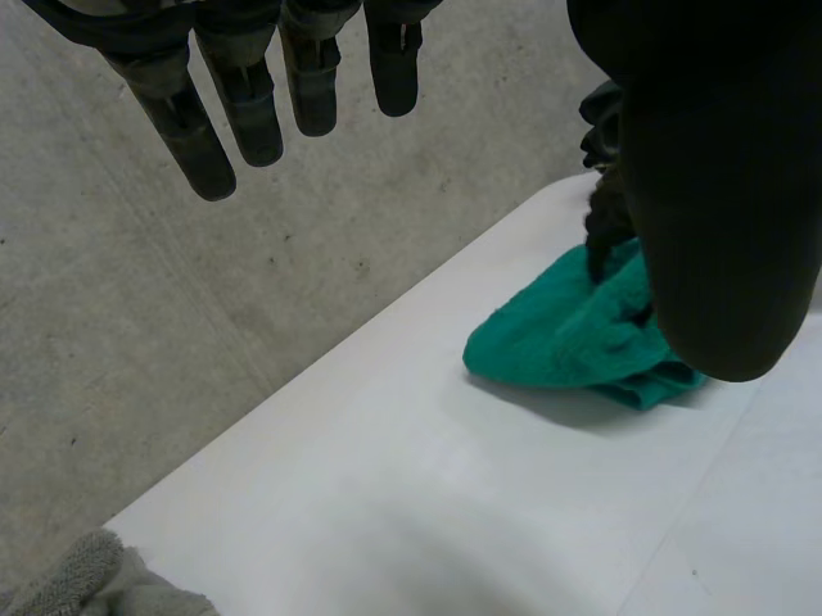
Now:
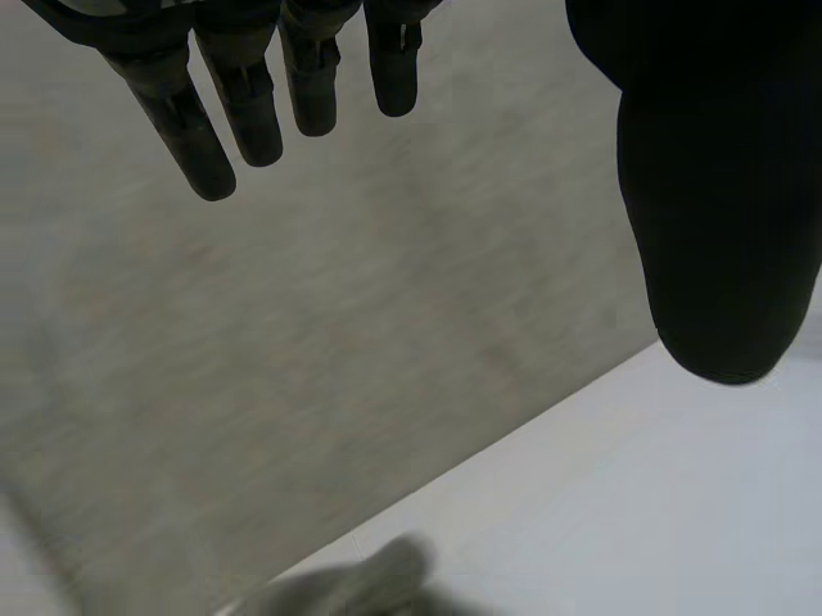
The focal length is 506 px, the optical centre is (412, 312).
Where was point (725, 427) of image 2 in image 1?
[431, 368]
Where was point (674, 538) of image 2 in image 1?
[368, 481]
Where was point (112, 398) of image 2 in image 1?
out of view
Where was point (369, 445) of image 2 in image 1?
[92, 446]
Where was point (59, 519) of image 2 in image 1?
out of view
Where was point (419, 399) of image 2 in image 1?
[150, 385]
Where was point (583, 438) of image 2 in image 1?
[321, 398]
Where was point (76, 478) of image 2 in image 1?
out of view
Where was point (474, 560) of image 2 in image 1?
[192, 546]
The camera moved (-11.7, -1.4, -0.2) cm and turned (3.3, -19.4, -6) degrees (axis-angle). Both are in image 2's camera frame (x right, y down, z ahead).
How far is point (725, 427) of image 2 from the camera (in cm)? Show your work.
Same point in image 1: (431, 368)
Lens distortion: small
Corrected for the turn = (431, 368) rotated by (-3.3, 19.4, 6) degrees = (604, 414)
Disparity in x = 604 - 725 = -121 px
Pixels from centre = 604 - 412 = 192 px
Depth = (focal length * move right - pixels from centre * move ahead) / disparity = (506 * (-11.7) - 192 * (-0.2)) / (-121) = (-5920.2 - (-38.4)) / (-121) = -5881.8 / (-121) = 48.6 cm
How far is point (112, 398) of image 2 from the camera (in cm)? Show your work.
Same point in image 1: out of view, so can't triangulate
Estimated depth: about 58.7 cm
